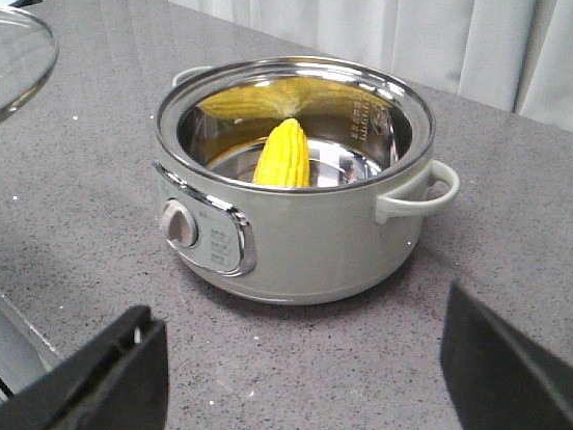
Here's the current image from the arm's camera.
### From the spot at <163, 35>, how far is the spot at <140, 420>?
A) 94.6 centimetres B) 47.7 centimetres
A) 94.6 centimetres

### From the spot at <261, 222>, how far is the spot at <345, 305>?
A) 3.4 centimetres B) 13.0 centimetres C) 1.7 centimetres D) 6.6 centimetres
B) 13.0 centimetres

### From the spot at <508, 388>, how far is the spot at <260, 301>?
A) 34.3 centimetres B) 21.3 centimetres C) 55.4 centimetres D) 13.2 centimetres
A) 34.3 centimetres

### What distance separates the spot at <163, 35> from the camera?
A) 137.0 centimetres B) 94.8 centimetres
B) 94.8 centimetres

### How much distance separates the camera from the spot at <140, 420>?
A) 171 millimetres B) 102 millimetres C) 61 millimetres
B) 102 millimetres

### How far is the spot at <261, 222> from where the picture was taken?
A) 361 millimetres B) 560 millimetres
A) 361 millimetres

